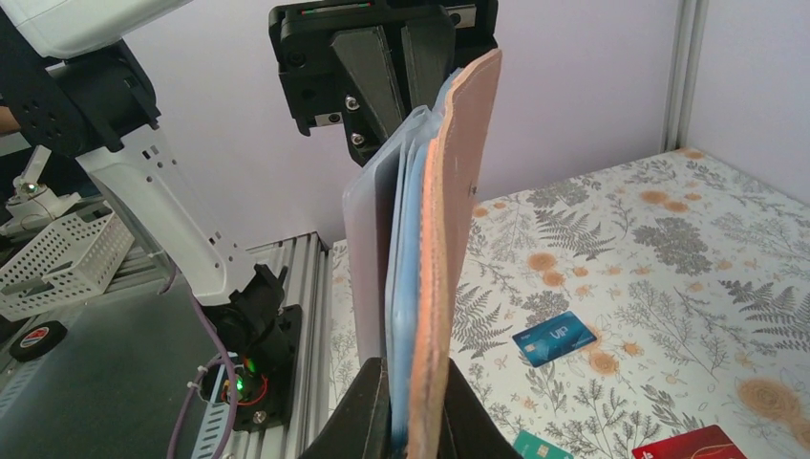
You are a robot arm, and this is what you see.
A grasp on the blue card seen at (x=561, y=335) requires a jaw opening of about 0.047 metres.
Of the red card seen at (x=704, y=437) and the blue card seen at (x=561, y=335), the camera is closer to the red card.
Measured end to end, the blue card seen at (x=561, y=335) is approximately 0.086 metres.
